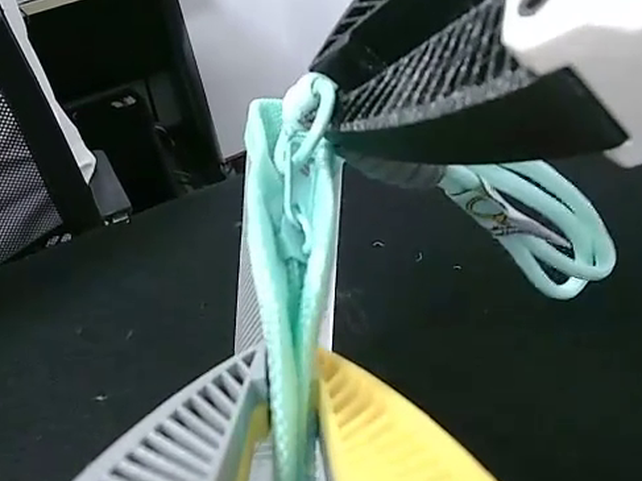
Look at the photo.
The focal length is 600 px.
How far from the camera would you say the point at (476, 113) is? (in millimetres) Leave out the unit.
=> 111
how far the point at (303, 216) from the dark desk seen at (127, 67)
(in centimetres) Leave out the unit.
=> 150.1
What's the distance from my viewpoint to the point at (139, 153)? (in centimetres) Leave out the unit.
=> 153.9
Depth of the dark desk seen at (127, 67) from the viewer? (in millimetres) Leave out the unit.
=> 1500
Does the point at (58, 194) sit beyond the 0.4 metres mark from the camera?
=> Yes.
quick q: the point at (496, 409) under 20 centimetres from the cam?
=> No.
